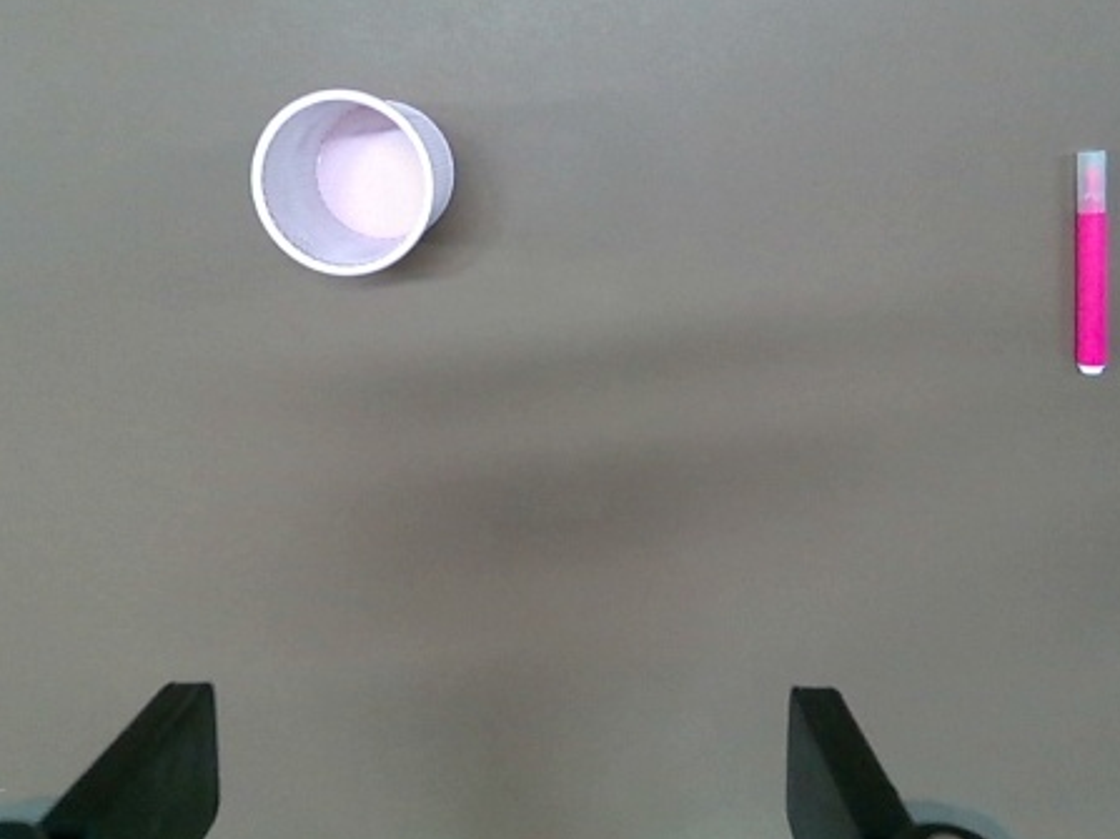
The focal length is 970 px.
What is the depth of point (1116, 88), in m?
0.55
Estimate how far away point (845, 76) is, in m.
0.55
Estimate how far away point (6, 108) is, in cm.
56.5
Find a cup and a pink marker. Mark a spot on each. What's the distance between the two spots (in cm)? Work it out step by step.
Cup: at (349, 166), depth ≈ 56.0 cm
Pink marker: at (1091, 161), depth ≈ 55.1 cm
Difference in the image plane ≈ 42.5 cm
Depth difference = 56.0 - 55.1 = 0.9 cm
Total distance = √(difference in the image plane² + depth difference²) = √(42.5² + 0.9²) = 42.5 cm
